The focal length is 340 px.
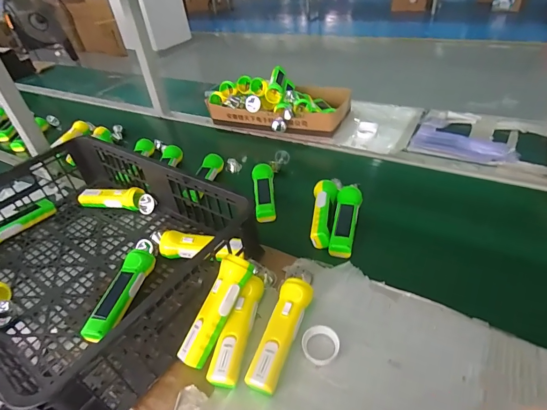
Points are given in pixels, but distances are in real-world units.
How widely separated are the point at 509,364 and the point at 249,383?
1.109 ft

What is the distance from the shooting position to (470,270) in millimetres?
1156

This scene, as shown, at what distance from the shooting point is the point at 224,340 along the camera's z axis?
1.584 feet

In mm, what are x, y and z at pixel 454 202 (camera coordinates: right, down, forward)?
(629, -7, 1192)

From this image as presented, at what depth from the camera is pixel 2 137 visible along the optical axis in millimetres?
1069

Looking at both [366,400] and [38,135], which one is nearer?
[366,400]

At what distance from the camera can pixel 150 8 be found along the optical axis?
2411 millimetres

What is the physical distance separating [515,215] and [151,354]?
1058 millimetres

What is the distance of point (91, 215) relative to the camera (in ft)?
2.511

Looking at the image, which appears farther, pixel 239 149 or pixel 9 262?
pixel 239 149

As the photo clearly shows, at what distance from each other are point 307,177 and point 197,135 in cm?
39.4

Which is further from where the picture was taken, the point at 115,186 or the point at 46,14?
the point at 46,14

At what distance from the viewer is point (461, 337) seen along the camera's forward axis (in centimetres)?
48.1

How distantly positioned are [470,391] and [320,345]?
0.191m

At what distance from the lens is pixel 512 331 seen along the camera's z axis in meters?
1.025

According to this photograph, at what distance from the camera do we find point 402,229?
1.366 metres

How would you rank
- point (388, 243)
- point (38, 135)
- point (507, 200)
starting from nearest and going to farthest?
point (38, 135) → point (507, 200) → point (388, 243)

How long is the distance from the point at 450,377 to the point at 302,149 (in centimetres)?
65.9

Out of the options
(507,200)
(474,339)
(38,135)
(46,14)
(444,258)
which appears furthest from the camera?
(46,14)

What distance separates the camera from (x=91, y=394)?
401 mm

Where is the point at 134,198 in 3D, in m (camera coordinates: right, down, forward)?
(-0.302, -0.015, 0.745)

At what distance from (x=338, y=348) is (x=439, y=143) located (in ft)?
1.848

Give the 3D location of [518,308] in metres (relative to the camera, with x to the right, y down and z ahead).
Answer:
(0.726, 0.306, 1.018)
